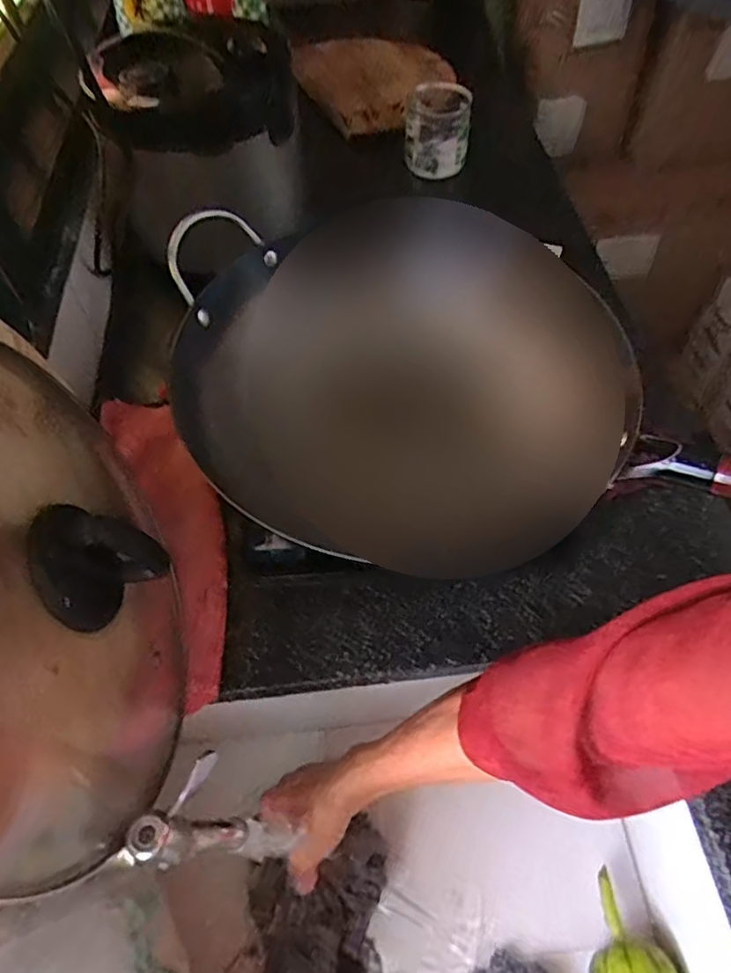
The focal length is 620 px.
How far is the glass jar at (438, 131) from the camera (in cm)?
81.3
